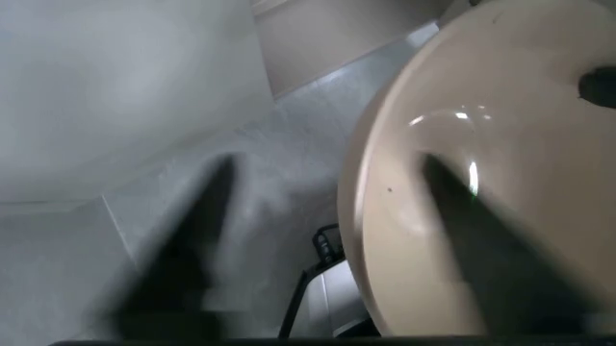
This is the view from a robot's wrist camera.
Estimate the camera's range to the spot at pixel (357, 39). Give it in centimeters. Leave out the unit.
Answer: 64.0
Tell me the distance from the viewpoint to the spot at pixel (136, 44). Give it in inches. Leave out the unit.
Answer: 10.7
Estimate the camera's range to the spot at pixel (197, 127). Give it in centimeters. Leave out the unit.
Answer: 55.7
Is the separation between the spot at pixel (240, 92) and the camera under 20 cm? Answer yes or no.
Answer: No.
